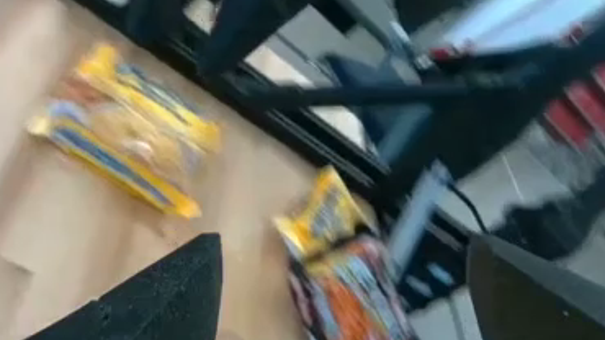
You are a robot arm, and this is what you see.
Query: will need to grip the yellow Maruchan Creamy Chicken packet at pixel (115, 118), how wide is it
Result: 4.8 inches.
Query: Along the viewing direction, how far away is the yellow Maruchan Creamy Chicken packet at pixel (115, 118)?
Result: 15.7 inches.
